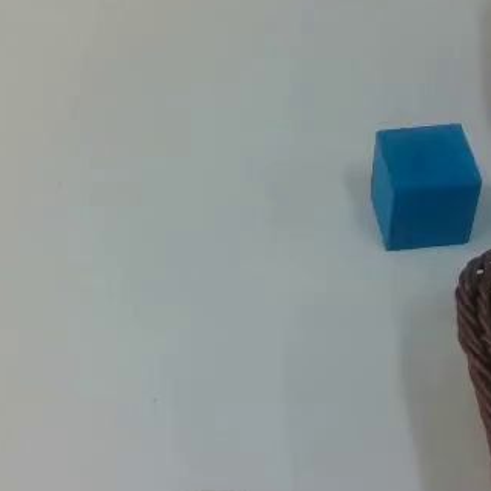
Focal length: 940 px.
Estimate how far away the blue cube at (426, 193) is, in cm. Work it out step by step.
Physical size ≈ 6.6 cm
Edges: (421, 128), (431, 245)
Size in pixels = √((431 - 421)² + (245 - 128)²) = 117 px
Depth = focal length · physical size / size in pixels = 940 · 6.6 / 117 = 53.0 cm
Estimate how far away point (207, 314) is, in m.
0.511
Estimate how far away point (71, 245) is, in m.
0.545
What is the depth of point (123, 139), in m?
0.606
